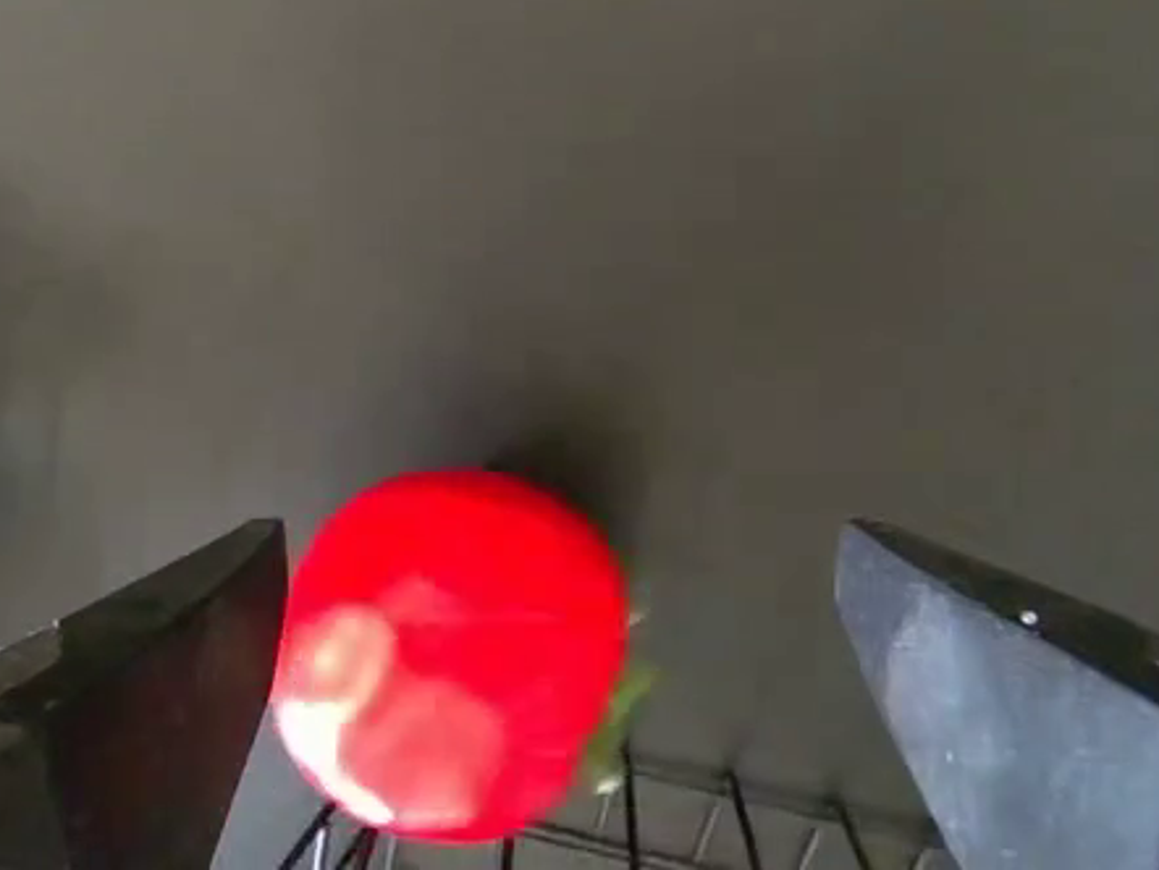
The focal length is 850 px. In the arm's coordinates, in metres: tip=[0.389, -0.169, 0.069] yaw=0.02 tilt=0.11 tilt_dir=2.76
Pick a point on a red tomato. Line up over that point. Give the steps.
Red tomato: at (457, 611)
Spot straight below the gripper: (575, 396)
Offset right in the picture ≈ -0.017 m
Offset up in the picture ≈ -0.019 m
Picture right, in the arm's axes = (cos(yaw), sin(yaw)) = (cos(0.02), sin(0.02)) = (1.000, 0.020)
Picture up, in the arm's axes = (-sin(yaw), cos(yaw)) = (-0.020, 1.000)
Move = offset right * picture right + offset up * picture up = -0.017 * (1.000, 0.020) + (-0.019) * (-0.020, 1.000) = (-0.017, -0.019) m
Target = tip + move = (0.389, -0.169) + (-0.017, -0.019) = (0.372, -0.188) m
Distance to move = sqrt((-0.017)^2 + (-0.019)^2) = 0.025 m
Lined up before the move (within 0.02 m)? 0.025 >= 0.02, so no
